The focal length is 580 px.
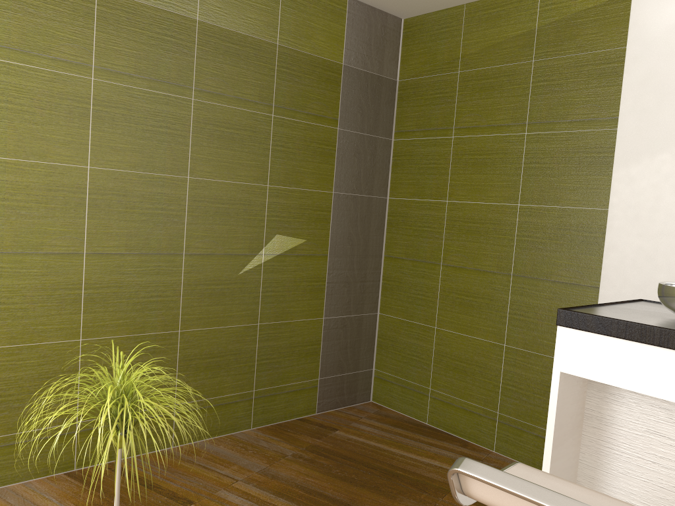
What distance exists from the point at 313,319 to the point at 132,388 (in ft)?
6.86

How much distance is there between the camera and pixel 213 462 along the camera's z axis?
10.2 ft

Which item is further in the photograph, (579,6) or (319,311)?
(319,311)

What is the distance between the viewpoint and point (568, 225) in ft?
10.5

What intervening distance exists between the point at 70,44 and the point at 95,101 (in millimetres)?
265

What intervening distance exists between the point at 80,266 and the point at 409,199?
2.18m

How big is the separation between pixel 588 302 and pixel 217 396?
7.02 ft

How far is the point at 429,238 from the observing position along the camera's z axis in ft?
12.9

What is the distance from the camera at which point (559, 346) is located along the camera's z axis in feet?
6.00

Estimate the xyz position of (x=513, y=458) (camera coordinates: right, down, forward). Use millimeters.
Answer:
(1037, 1208, 3438)

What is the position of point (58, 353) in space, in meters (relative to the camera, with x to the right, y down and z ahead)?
(-1.33, 0.48, 2.79)

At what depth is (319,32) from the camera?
11.9 feet

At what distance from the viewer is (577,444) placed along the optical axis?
6.46ft

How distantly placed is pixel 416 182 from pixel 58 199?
226cm

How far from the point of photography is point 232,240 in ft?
11.0

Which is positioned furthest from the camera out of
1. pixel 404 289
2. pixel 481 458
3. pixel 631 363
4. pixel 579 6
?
pixel 404 289

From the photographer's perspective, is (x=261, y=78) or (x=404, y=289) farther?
(x=404, y=289)

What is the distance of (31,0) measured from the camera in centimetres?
255

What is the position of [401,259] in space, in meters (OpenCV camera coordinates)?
(0.45, 0.04, 4.10)

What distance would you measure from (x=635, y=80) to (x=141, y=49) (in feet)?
8.14

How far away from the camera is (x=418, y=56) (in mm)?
3998

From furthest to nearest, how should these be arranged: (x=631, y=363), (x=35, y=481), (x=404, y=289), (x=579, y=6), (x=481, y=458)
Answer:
(x=404, y=289), (x=481, y=458), (x=579, y=6), (x=35, y=481), (x=631, y=363)

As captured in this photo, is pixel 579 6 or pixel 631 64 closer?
pixel 631 64
